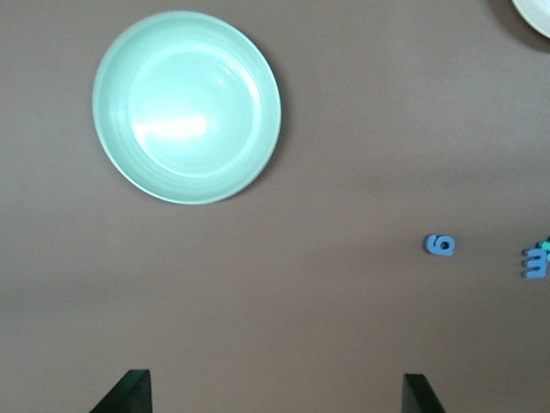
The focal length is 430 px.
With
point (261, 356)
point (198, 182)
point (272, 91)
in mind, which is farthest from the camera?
point (261, 356)

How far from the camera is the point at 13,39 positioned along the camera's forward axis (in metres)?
0.494

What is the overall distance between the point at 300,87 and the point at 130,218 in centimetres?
24.9

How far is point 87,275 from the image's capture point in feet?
1.723

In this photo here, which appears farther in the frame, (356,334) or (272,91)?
(356,334)

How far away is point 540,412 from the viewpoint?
1.731 ft

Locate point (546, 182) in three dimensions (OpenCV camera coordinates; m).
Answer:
(0.325, -0.030, 0.490)

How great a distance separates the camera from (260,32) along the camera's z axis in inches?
18.98

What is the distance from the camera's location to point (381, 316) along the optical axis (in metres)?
0.518

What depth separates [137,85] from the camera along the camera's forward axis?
1.604ft

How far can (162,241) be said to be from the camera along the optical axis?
51.7 cm

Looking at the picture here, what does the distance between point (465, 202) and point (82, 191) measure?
452 mm

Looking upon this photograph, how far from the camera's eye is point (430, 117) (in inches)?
19.11

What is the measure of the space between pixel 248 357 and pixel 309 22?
1.319 feet

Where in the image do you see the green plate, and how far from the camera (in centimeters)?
(187,108), 49.1 centimeters

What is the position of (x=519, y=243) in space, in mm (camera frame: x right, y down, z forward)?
(300, 46, 501)

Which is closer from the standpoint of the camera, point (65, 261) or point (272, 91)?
point (272, 91)

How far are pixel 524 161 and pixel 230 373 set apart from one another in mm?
443
